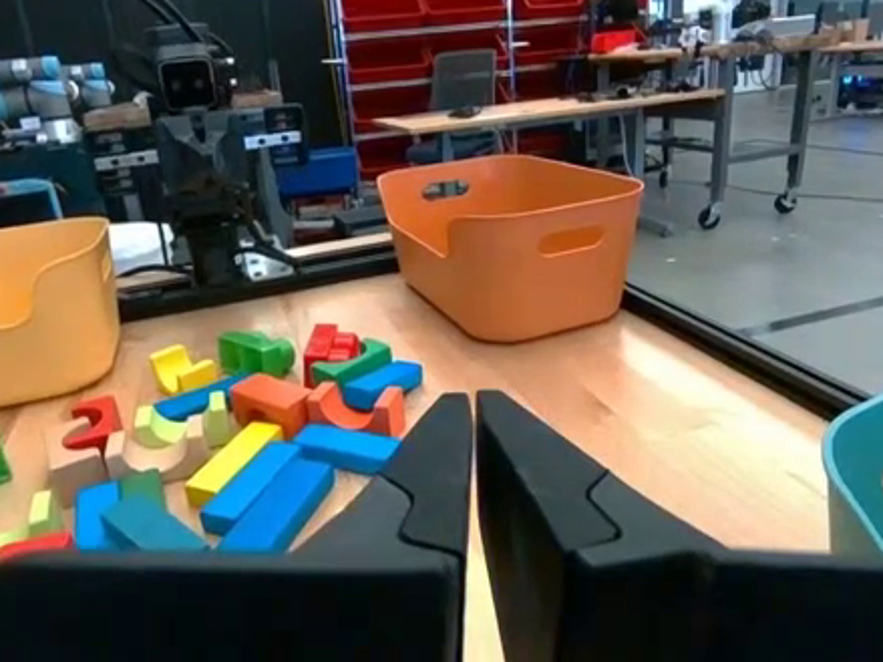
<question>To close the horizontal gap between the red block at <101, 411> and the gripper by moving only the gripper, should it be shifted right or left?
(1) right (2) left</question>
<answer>2</answer>
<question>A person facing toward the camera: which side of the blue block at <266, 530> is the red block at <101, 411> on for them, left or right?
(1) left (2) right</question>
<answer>2</answer>
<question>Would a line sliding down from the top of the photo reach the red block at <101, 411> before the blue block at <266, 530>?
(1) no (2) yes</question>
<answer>2</answer>
